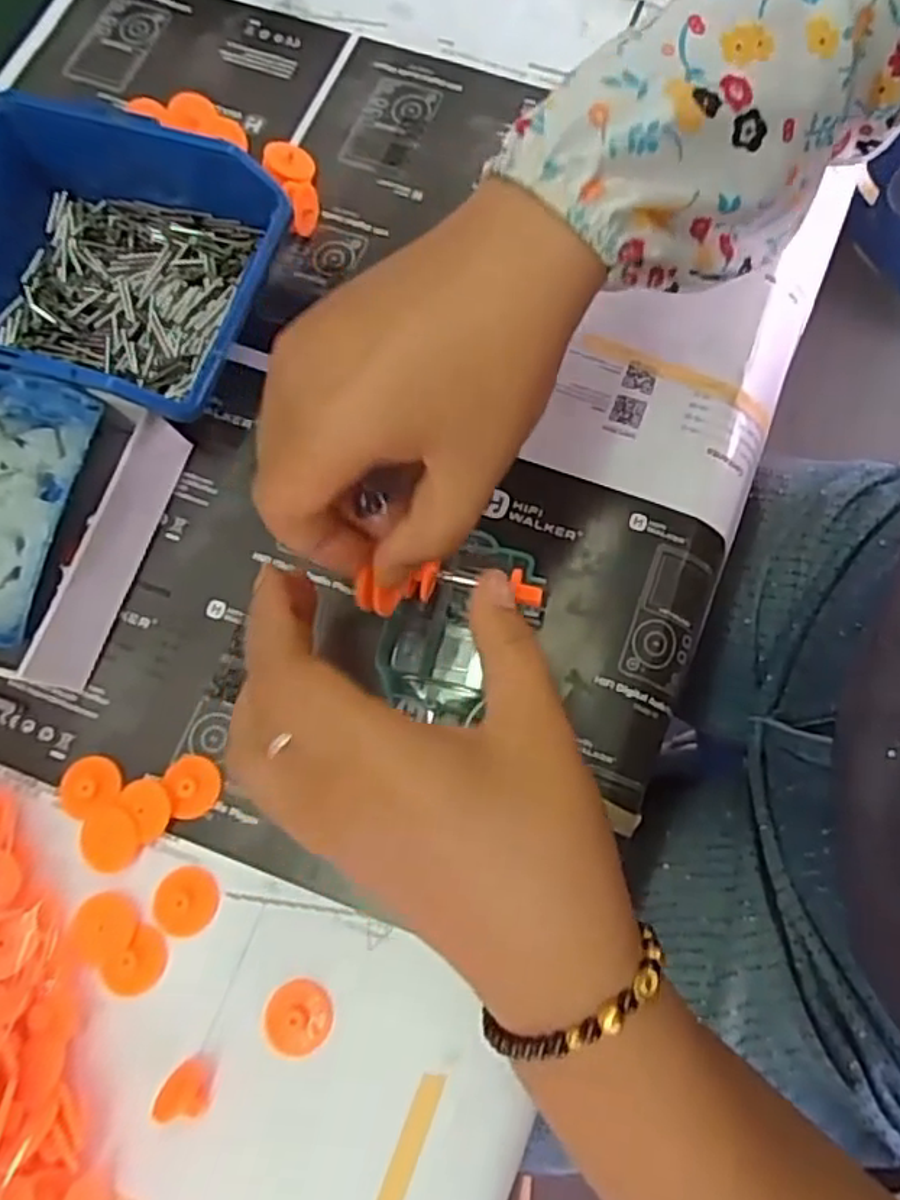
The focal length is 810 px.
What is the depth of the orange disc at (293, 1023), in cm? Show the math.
Opposite edges: (297, 977), (297, 1059)
True size ≈ 2.8 cm
Size in pixels = 1059 - 977 = 82 px
Depth = focal length * true size / size in pixels = 810 * 2.8 / 82 = 27.7 cm
